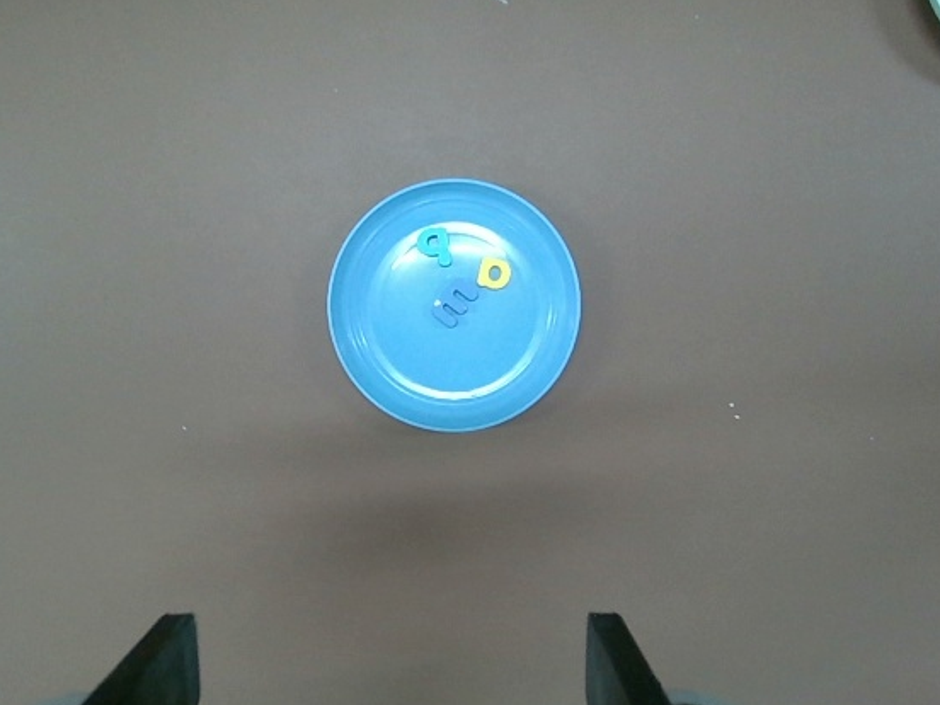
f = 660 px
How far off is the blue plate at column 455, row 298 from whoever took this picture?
53.1cm

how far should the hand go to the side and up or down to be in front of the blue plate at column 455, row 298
2.5cm to the right; 9.4cm up

